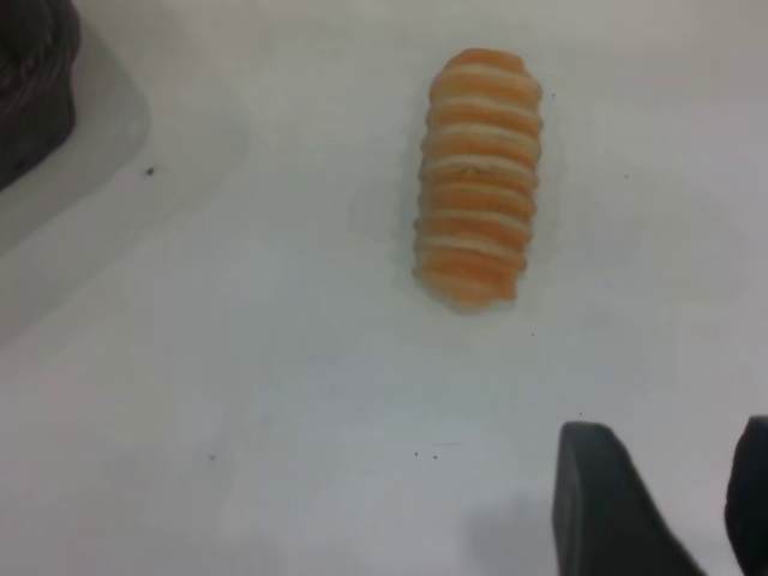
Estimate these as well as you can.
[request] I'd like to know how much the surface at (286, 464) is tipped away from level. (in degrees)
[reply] 0 deg.
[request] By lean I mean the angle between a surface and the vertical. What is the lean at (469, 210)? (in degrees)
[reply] 86 deg.
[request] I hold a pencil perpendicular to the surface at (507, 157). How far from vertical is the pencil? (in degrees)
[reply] 20 deg.
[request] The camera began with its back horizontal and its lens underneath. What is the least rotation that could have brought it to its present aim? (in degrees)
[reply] 18 deg.
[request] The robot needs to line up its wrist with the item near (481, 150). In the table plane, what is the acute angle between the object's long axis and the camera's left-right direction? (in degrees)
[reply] 85 deg.
